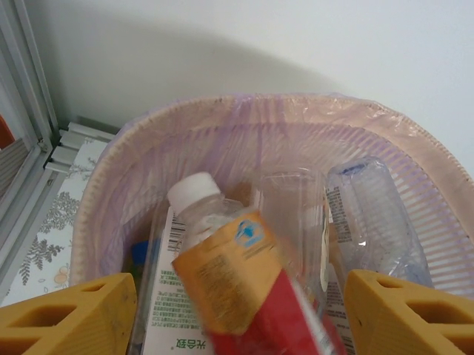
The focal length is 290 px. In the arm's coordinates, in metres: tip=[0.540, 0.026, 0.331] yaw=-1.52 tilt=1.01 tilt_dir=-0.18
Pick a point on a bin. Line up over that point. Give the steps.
Bin: at (141, 155)
Spot straight below the gripper: (186, 313)
Offset right in the image ≈ -0.038 m
Offset up in the image ≈ 0.067 m
Image right, in the arm's axes = (cos(yaw), sin(yaw)) = (cos(-1.52), sin(-1.52)) = (0.051, -0.999)
Image up, in the arm's axes = (-sin(yaw), cos(yaw)) = (0.999, 0.051)
Move = offset right × image right + offset up × image up = -0.038 × (0.051, -0.999) + 0.067 × (0.999, 0.051) = (0.065, 0.041) m
New position = tip + move = (0.540, 0.026) + (0.065, 0.041) = (0.605, 0.067) m
Distance to move = √(0.065² + 0.041²) = 0.077 m
Lined up already (within 0.02 m)? 0.077 ≥ 0.02, so no
